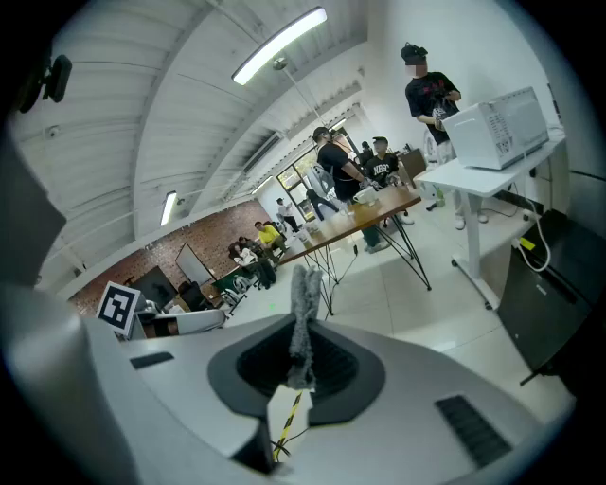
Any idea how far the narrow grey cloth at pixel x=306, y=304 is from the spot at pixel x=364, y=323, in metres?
about 1.26 meters

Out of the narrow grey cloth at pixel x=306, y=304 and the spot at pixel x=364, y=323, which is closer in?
the narrow grey cloth at pixel x=306, y=304

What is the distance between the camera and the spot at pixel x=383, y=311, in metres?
about 1.02 meters

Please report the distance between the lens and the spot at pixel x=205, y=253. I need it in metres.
about 3.48 meters

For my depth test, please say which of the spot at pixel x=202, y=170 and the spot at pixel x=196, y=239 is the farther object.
the spot at pixel x=196, y=239

